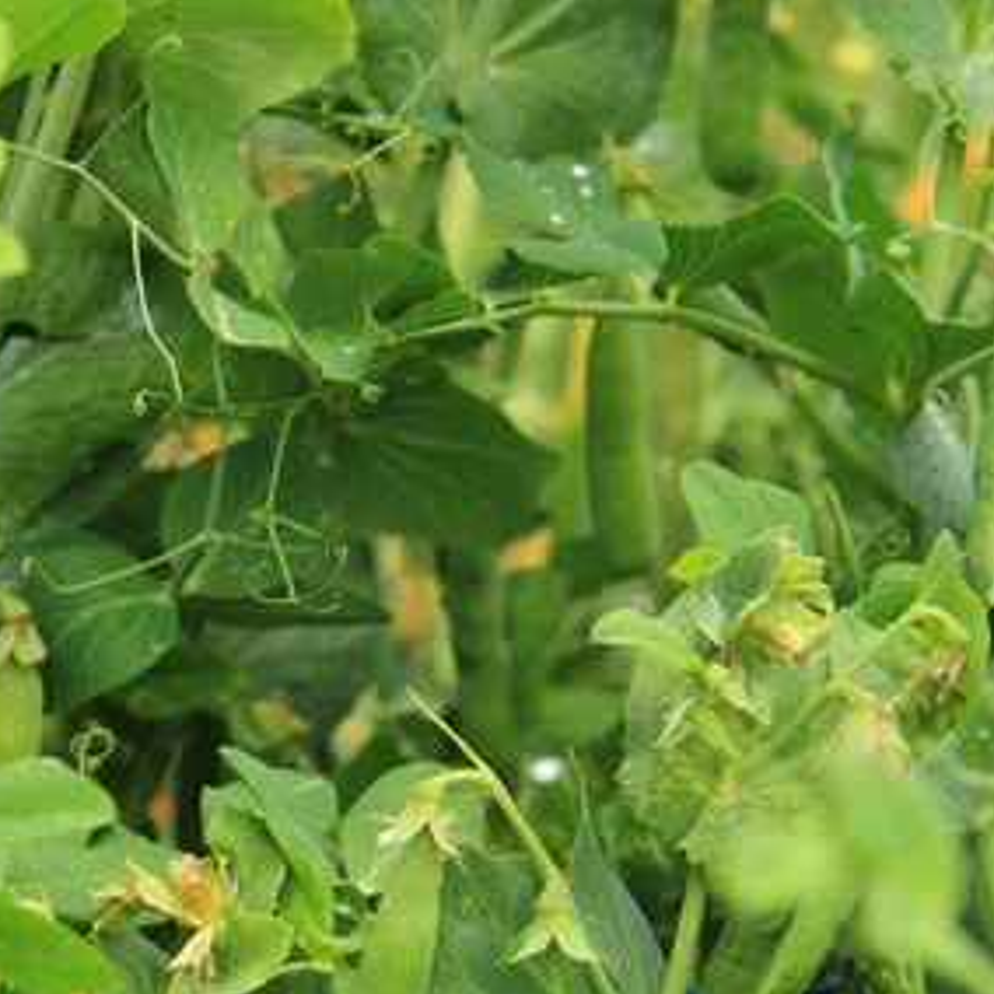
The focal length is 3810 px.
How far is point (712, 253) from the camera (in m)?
0.57
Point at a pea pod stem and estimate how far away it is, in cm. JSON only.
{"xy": [680, 960], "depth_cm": 51.0}
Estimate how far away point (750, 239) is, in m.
0.57
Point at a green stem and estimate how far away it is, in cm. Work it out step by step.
Position in the image: (652, 316)
Edge pixels: (397, 337), (880, 390)
Size in pixels = √((880 - 397)² + (390 - 337)²) = 486 px
Real size ≈ 7.5 cm
Distance from the camera = focal length × real size / size in pixels = 3810 × 7.5 / 486 = 58.8 cm
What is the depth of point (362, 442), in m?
0.62
